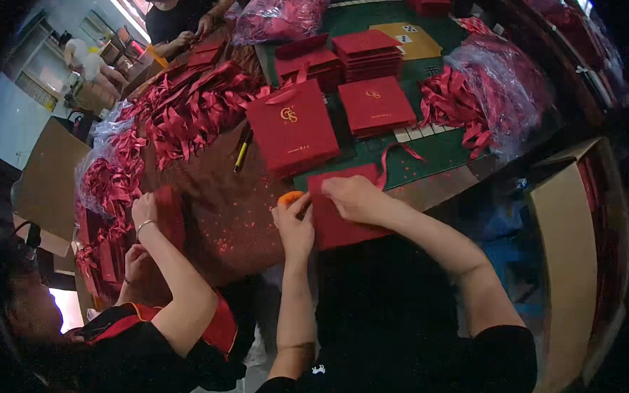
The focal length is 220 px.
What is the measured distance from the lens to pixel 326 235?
38.0 centimetres

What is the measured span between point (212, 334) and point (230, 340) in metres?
0.053

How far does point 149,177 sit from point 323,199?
59.4 centimetres

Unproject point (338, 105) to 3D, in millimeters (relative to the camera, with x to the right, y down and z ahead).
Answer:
(54, -199, 451)

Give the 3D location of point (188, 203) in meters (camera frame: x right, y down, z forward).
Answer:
(-0.329, 0.020, 0.505)

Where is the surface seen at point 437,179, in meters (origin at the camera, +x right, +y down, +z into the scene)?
(0.246, -0.032, 0.386)

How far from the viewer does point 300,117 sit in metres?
0.388

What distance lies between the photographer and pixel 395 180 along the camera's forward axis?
1.313 feet

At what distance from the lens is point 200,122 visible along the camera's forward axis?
503mm

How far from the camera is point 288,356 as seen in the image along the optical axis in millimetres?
304

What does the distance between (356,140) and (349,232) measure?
0.188 metres

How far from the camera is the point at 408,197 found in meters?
0.389

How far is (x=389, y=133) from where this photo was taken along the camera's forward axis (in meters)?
0.431

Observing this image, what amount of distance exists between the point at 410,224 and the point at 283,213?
0.703 feet

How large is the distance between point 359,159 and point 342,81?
8.00 inches

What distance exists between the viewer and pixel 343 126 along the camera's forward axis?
17.35 inches

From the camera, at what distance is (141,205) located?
14.97 inches
